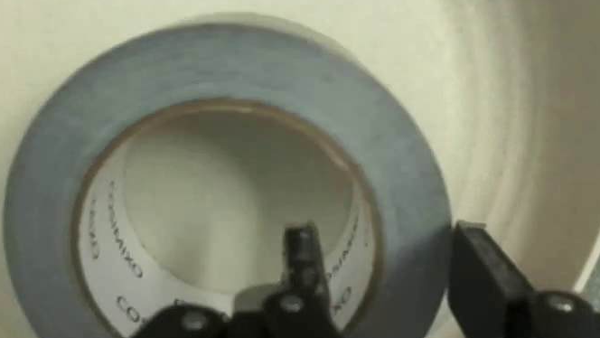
<question>At what distance from the camera does point (448, 95) appear?</question>
<answer>approximately 21.7 centimeters</answer>
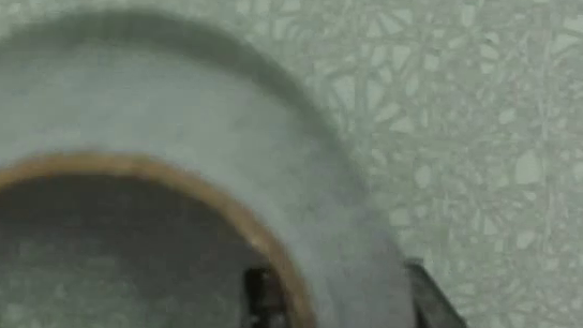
<question>At what distance from the camera does point (144, 297) appear?</question>
<answer>approximately 18.9 centimeters</answer>
